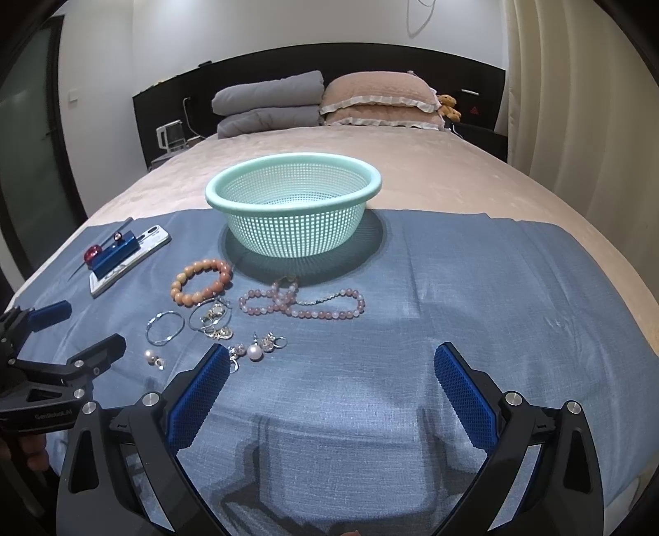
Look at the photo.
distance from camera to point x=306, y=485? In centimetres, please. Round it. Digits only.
11

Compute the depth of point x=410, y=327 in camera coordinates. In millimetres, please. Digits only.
204

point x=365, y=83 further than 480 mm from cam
yep

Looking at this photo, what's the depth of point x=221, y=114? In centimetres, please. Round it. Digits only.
117

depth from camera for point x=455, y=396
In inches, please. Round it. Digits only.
3

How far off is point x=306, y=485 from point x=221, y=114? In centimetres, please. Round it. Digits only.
161

